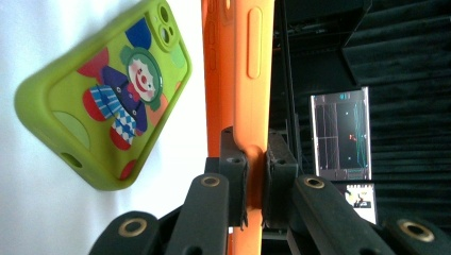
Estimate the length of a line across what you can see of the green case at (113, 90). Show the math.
Real span: about 7.4 cm
Edges: (82, 44), (151, 146)
Span in the image = sqrt((151 - 82)^2 + (146 - 44)^2) = 123 px
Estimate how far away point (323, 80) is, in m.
1.38
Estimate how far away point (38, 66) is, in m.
0.11
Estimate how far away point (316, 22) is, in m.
1.42
